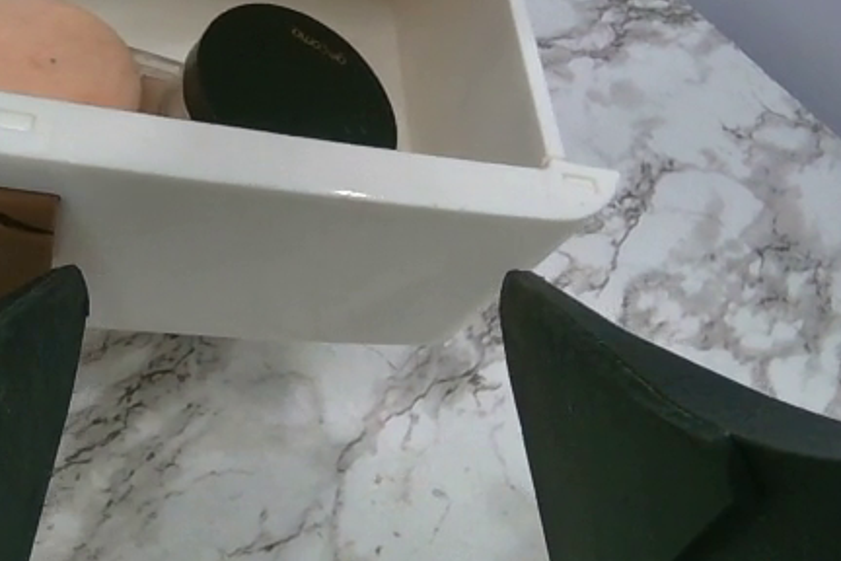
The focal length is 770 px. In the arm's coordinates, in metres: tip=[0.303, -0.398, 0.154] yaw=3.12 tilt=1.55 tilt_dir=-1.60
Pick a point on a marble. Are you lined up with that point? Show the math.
Marble: at (252, 495)
Going straight down, the gripper lands at: (178, 497)
Error right in the picture ≈ 0.025 m
Error up in the picture ≈ 0.004 m
Picture right, in the arm's axes = (cos(yaw), sin(yaw)) = (cos(3.12), sin(3.12)) = (-1.000, 0.022)
Picture up, in the arm's axes = (-sin(yaw), cos(yaw)) = (-0.022, -1.000)
Move = error right * picture right + error up * picture up = 0.025 * (-1.000, 0.022) + 0.004 * (-0.022, -1.000) = (-0.025, -0.003) m
Goal = tip + move = (0.303, -0.398) + (-0.025, -0.003) = (0.278, -0.401) m
Length of the move = sqrt((-0.025)^2 + (-0.003)^2) = 0.025 m
Lined up (within 0.02 m)? 0.025 >= 0.02, so no
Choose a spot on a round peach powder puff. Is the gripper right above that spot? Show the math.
Round peach powder puff: at (28, 45)
Going straight down, the gripper lands at: (178, 497)
Error right in the picture ≈ -0.067 m
Error up in the picture ≈ 0.073 m
Picture right, in the arm's axes = (cos(yaw), sin(yaw)) = (cos(3.12), sin(3.12)) = (-1.000, 0.022)
Picture up, in the arm's axes = (-sin(yaw), cos(yaw)) = (-0.022, -1.000)
Move = error right * picture right + error up * picture up = -0.067 * (-1.000, 0.022) + 0.073 * (-0.022, -1.000) = (0.065, -0.074) m
Goal = tip + move = (0.303, -0.398) + (0.065, -0.074) = (0.368, -0.472) m
Length of the move = sqrt(0.065^2 + (-0.074)^2) = 0.098 m
Lined up (within 0.02 m)? 0.098 >= 0.02, so no
